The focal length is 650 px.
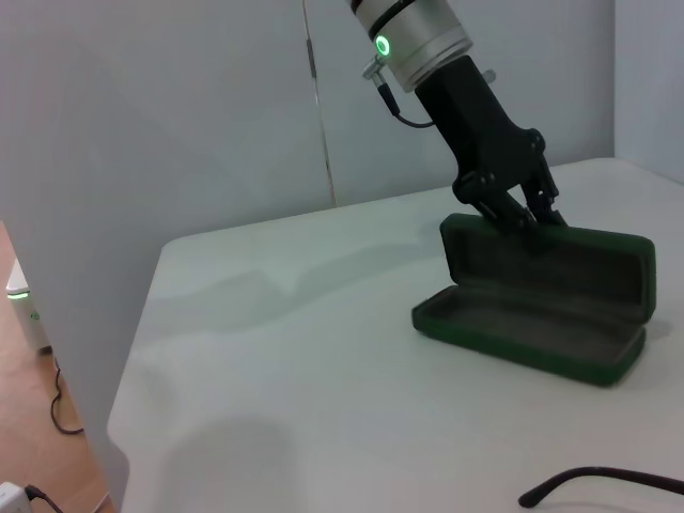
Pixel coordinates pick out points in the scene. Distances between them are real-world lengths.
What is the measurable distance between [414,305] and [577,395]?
0.17 metres

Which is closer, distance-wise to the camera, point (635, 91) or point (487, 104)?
point (487, 104)

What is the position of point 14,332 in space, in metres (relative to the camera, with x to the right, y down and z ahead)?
(-1.098, 0.245, 2.143)

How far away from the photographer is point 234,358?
0.51 m

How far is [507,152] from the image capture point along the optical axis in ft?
1.50

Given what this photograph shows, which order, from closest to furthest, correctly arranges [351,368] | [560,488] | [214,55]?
[560,488], [351,368], [214,55]

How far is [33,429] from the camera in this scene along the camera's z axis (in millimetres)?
1666

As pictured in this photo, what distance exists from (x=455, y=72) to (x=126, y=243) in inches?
18.45

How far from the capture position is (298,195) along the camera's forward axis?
77.5 cm

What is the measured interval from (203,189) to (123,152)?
94mm

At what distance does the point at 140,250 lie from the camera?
2.506 feet

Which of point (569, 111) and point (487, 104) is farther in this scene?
point (569, 111)

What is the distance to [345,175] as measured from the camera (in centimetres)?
77.8

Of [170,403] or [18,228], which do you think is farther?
[18,228]

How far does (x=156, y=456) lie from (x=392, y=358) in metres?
0.18

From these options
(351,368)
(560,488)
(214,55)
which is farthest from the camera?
(214,55)

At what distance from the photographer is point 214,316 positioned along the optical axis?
0.57m

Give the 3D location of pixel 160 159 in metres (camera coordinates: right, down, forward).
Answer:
(-0.210, -0.110, 0.723)

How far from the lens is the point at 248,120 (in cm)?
72.4

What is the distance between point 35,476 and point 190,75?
3.943 ft

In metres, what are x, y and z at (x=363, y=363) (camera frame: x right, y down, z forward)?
(0.011, 0.078, 0.479)

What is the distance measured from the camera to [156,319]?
57.9 cm

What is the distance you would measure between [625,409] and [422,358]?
13.9 centimetres
